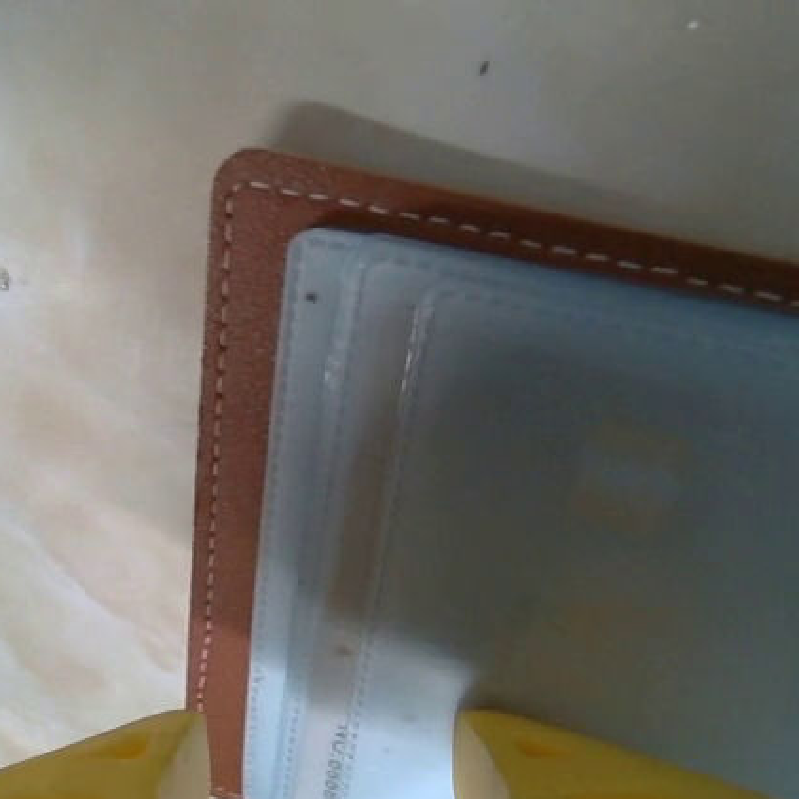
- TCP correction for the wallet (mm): 24 to the right / 40 up
